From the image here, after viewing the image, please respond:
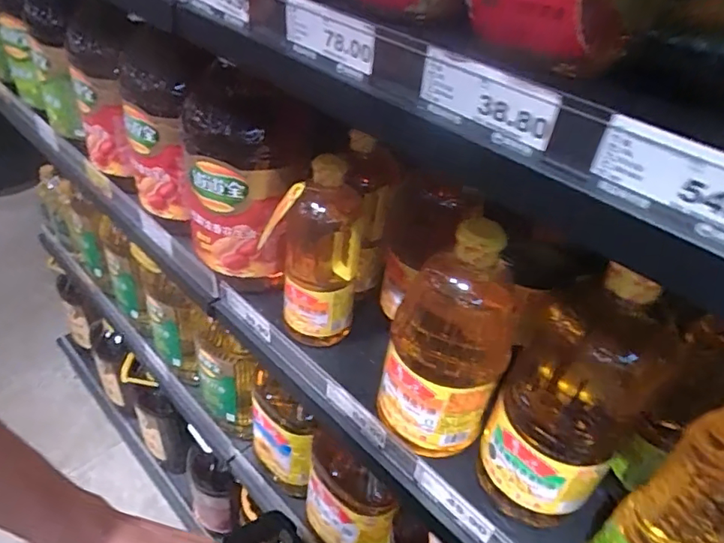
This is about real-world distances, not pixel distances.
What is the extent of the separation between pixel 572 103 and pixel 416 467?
1.270 ft

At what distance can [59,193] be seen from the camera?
4.149 feet

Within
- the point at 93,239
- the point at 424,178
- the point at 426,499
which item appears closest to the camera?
the point at 426,499

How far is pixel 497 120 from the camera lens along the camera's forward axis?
307mm

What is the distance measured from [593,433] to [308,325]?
336 millimetres

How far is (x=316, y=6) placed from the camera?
0.367 meters

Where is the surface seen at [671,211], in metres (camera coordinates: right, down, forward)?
(0.152, -0.029, 0.259)

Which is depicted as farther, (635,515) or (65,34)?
(65,34)

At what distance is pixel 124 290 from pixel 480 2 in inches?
36.44

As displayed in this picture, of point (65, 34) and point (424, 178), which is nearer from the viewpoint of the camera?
point (424, 178)

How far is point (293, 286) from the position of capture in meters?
0.618

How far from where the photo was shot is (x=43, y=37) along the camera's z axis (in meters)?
0.813

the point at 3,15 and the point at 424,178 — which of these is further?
the point at 3,15

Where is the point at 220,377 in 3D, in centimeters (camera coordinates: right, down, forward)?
(-23.7, 17.8, 88.2)

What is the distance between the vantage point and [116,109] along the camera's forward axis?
2.534 feet

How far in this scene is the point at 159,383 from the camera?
1.104 m

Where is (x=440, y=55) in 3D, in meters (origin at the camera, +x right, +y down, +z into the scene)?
(0.047, -0.128, 0.311)

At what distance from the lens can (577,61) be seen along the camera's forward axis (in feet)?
1.310

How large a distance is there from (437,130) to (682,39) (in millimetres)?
223

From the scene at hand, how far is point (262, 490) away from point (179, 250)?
44.8 cm

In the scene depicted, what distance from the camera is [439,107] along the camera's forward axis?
334 mm

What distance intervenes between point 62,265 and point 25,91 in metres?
0.470

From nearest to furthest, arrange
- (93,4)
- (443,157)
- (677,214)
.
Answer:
(677,214), (443,157), (93,4)
